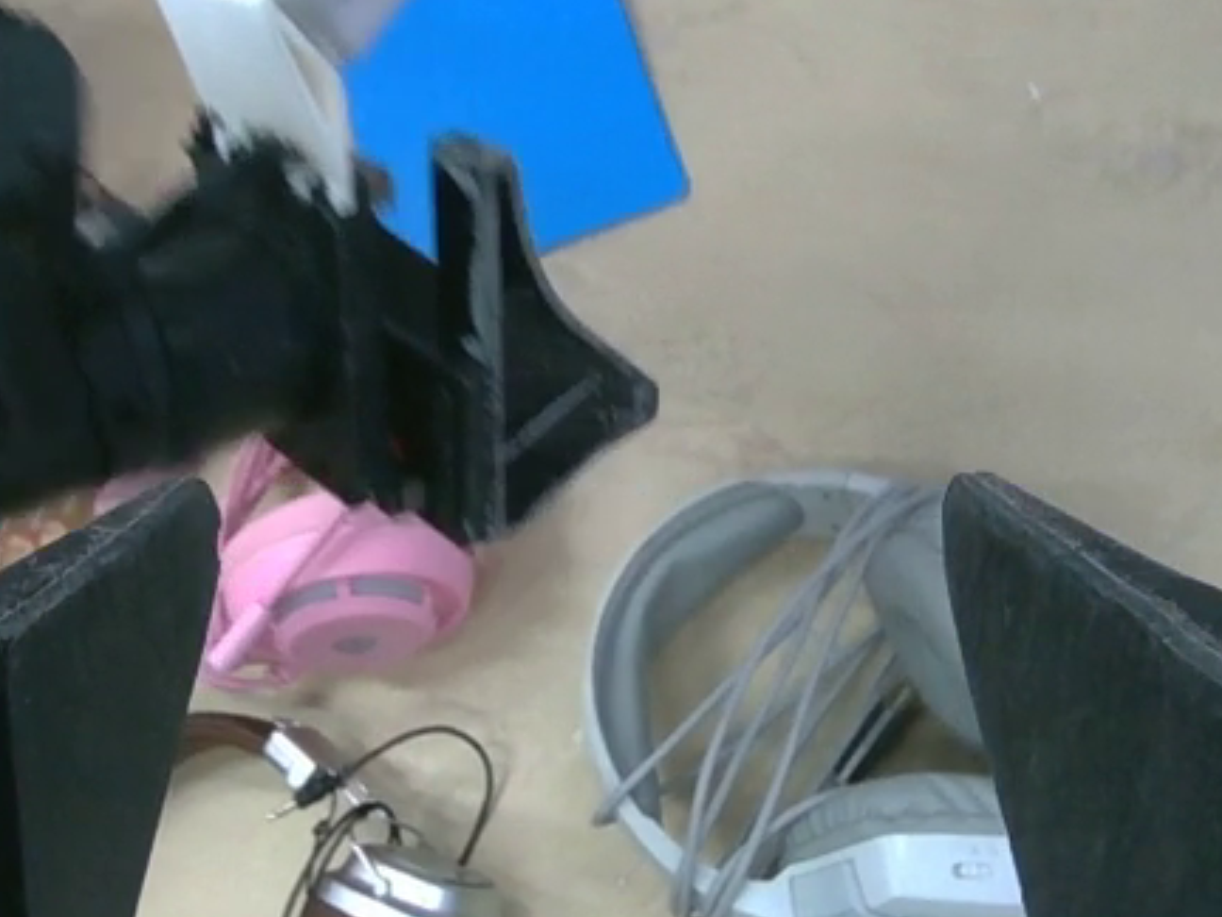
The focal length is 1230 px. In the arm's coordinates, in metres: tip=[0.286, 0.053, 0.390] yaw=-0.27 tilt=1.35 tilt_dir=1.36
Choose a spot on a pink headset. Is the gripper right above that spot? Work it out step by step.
Pink headset: at (346, 587)
Going straight down, the gripper lands at: (838, 787)
Error right in the picture ≈ -0.178 m
Error up in the picture ≈ 0.078 m
Picture right, in the arm's axes = (cos(yaw), sin(yaw)) = (cos(-0.27), sin(-0.27)) = (0.964, -0.267)
Picture up, in the arm's axes = (-sin(yaw), cos(yaw)) = (0.267, 0.964)
Move = error right × picture right + error up × picture up = -0.178 × (0.964, -0.267) + 0.078 × (0.267, 0.964) = (-0.151, 0.123) m
Goal = tip + move = (0.286, 0.053) + (-0.151, 0.123) = (0.135, 0.176) m
Length of the move = √((-0.151)² + 0.123²) = 0.195 m
Lined up (within 0.02 m)? 0.195 ≥ 0.02, so no
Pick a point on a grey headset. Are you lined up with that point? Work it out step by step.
Grey headset: at (872, 878)
Going straight down, the gripper lands at: (838, 787)
Error right in the picture ≈ 0.009 m
Error up in the picture ≈ -0.029 m
Picture right, in the arm's axes = (cos(yaw), sin(yaw)) = (cos(-0.27), sin(-0.27)) = (0.964, -0.267)
Picture up, in the arm's axes = (-sin(yaw), cos(yaw)) = (0.267, 0.964)
Move = error right × picture right + error up × picture up = 0.009 × (0.964, -0.267) + (-0.029) × (0.267, 0.964) = (0.001, -0.030) m
Goal = tip + move = (0.286, 0.053) + (0.001, -0.030) = (0.287, 0.023) m
Length of the move = √(0.001² + (-0.030)²) = 0.030 m
Lined up (within 0.02 m)? 0.030 ≥ 0.02, so no
